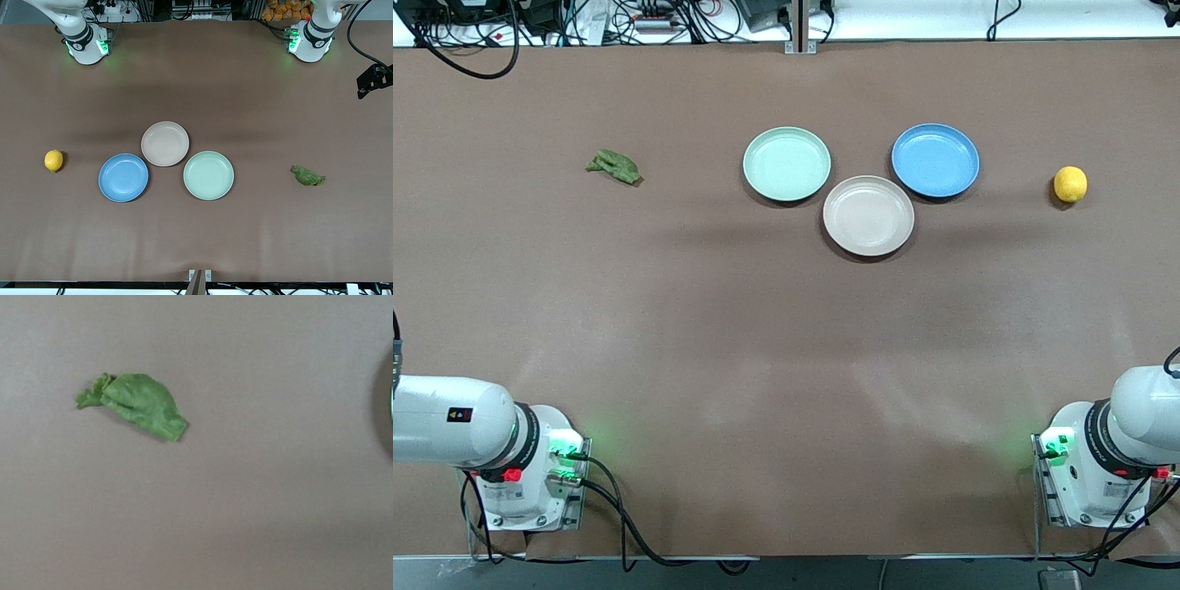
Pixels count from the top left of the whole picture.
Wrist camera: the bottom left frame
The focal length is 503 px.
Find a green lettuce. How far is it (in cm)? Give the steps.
Position in the image: (136, 405)
Edges: (91, 384), (184, 417)
Size in the image = √((184 − 91)² + (417 − 384)²) = 99 px
True size ≈ 12.0 cm
Distance = focal length × true size ÷ size in the image = 503 × 12.0 ÷ 99 = 61.0 cm
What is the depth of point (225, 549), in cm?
64.1
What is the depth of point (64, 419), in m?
0.623
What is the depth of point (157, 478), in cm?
63.0
